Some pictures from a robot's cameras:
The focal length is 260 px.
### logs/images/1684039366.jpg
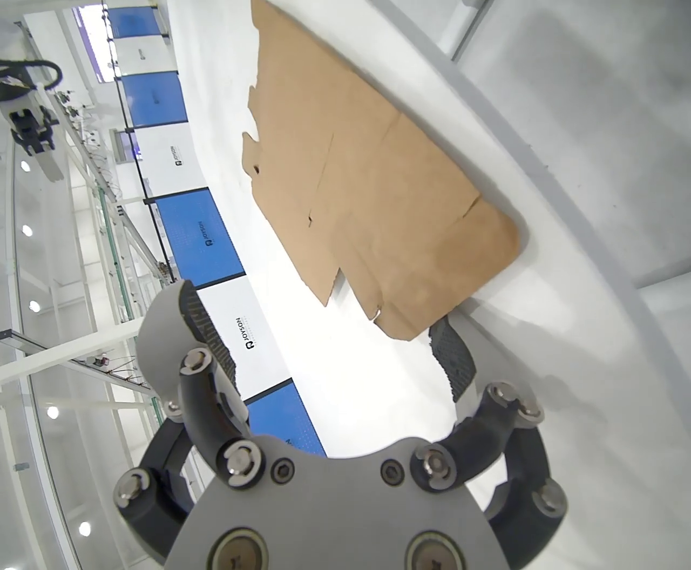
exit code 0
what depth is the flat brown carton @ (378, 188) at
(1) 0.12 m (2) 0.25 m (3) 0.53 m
1
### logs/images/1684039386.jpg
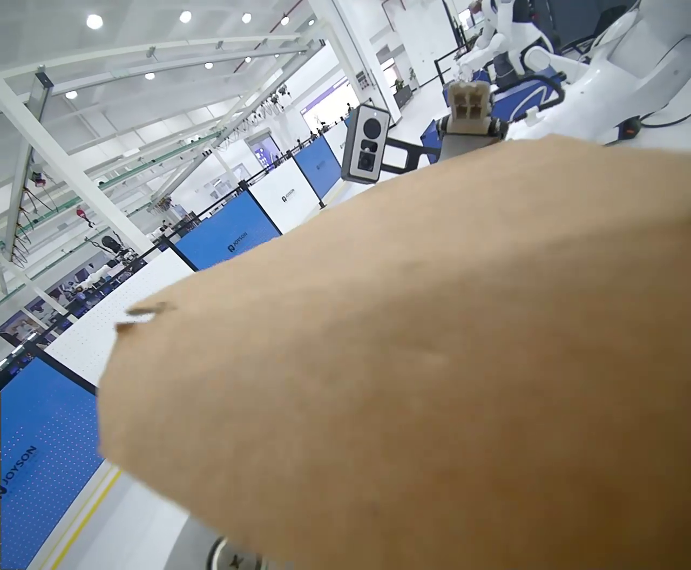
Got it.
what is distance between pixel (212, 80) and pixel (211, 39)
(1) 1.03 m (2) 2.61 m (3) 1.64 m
3
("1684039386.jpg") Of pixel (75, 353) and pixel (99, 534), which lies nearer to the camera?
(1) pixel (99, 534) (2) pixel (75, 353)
1
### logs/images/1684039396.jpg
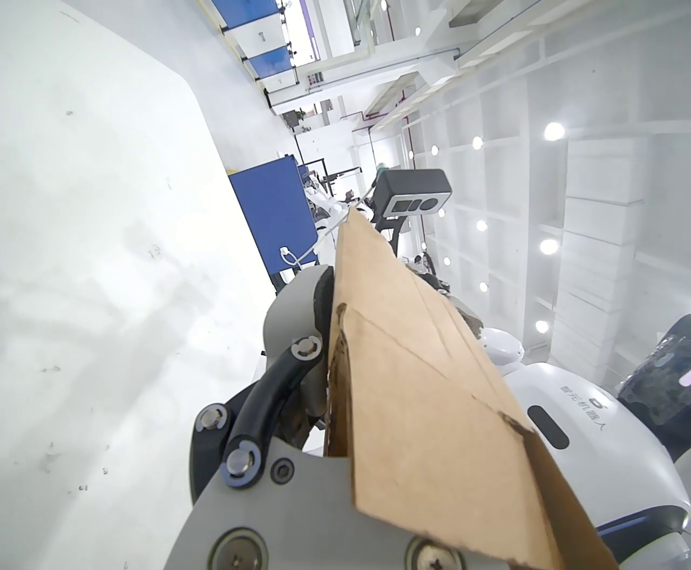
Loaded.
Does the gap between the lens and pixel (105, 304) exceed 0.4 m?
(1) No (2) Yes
1
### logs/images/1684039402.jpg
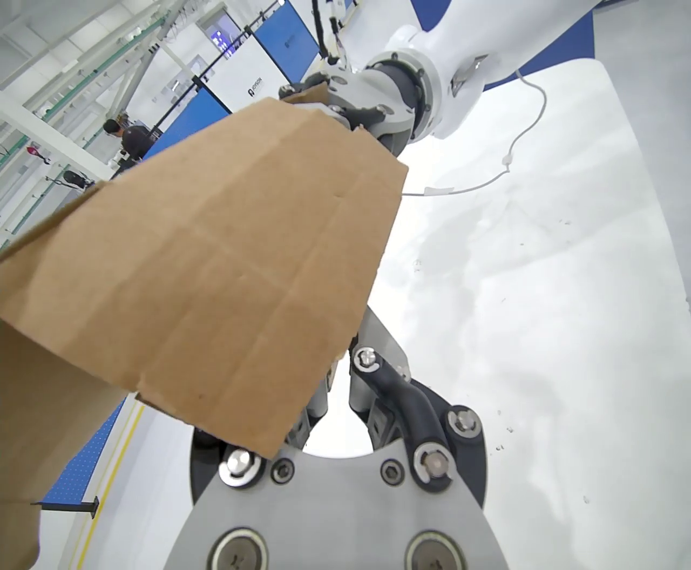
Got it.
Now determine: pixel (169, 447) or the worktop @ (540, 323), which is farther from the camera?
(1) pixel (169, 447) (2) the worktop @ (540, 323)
1
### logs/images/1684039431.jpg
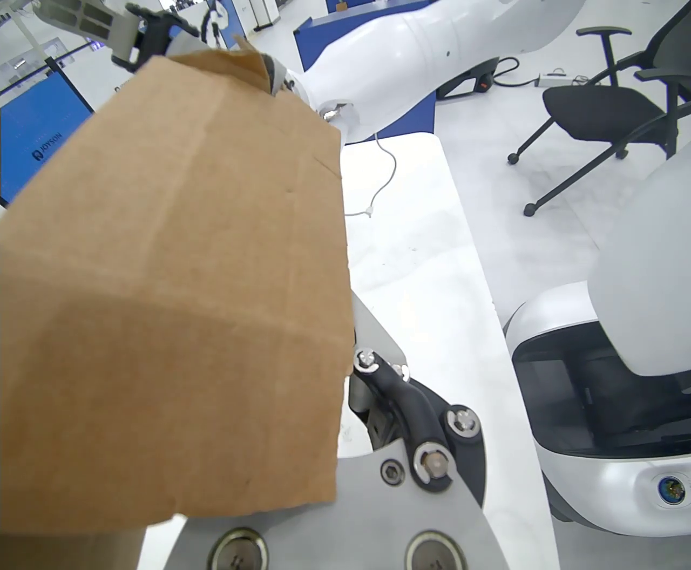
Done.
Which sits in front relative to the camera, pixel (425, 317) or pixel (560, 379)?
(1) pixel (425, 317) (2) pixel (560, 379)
1
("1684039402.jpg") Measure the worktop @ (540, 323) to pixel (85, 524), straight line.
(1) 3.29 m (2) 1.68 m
1
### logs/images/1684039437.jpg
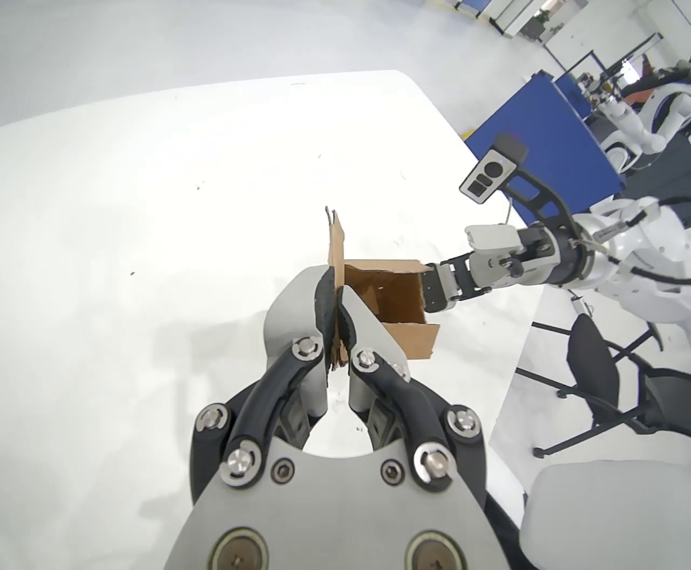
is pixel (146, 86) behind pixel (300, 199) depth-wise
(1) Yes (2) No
1
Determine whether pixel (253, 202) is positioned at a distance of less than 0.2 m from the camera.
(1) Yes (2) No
2
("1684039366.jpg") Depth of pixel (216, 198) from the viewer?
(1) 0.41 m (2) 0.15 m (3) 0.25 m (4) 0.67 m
4
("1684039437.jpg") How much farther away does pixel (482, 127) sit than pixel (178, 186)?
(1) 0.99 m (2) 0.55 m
1
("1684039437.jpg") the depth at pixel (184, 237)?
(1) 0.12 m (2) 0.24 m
2
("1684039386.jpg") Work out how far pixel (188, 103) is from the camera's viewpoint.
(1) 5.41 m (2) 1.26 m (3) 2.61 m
1
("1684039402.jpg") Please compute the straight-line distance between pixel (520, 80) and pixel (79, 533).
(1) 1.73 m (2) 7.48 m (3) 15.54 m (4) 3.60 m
4
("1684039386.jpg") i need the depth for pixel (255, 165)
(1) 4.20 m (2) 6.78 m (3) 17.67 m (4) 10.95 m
2
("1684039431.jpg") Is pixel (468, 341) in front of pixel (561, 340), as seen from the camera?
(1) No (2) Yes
2
